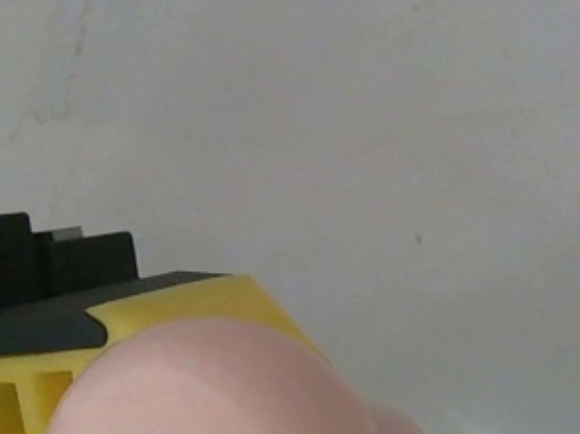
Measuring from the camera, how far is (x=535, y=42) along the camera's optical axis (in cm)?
25.8

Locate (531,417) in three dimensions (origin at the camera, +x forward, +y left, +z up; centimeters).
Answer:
(25.2, -8.0, -6.6)

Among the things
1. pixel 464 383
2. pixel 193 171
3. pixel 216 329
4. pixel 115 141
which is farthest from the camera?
pixel 115 141

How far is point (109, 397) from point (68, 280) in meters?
0.086

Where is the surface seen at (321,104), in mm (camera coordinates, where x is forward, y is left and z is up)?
(324, -13, 46)

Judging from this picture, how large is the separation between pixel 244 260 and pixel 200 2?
0.128 meters

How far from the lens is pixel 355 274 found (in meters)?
0.308

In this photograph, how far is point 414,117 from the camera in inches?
11.46

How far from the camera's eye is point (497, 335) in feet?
0.858

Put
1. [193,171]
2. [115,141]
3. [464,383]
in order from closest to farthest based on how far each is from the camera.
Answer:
[464,383] → [193,171] → [115,141]

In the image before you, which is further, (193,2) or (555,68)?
(193,2)

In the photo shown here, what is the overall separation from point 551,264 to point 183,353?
0.184m

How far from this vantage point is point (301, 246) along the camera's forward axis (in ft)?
1.077

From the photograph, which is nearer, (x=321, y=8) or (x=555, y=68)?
(x=555, y=68)

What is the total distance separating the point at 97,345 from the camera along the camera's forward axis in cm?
11.8

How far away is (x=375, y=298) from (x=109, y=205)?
18.9 cm

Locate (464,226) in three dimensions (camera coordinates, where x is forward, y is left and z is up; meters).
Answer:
(0.273, -0.061, -0.004)

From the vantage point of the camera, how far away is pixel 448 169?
0.916ft

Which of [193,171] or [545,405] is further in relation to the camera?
[193,171]

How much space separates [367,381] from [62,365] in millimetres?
196

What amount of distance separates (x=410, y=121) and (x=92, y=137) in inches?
8.67

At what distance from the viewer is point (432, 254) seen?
28.2 centimetres

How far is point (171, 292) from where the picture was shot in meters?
0.130
